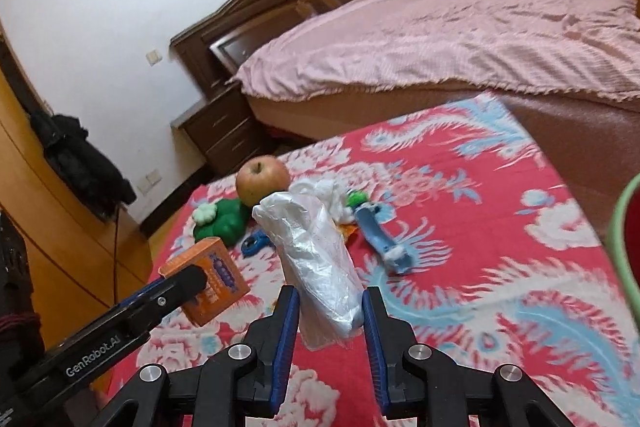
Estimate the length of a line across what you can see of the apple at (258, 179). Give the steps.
Real span ≈ 6.8 cm
Edges: (236, 190), (285, 166)
Apparent span = √((285 - 236)² + (190 - 166)²) = 55 px
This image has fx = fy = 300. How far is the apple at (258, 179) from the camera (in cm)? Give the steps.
Distance from the camera = focal length · real span / apparent span = 300 · 6.8 / 55 = 37.1 cm
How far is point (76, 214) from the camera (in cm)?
92.3
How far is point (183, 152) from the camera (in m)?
1.806
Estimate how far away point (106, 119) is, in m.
1.403
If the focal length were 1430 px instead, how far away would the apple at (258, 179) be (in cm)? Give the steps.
Distance from the camera = focal length · real span / apparent span = 1430 · 6.8 / 55 = 176.8 cm
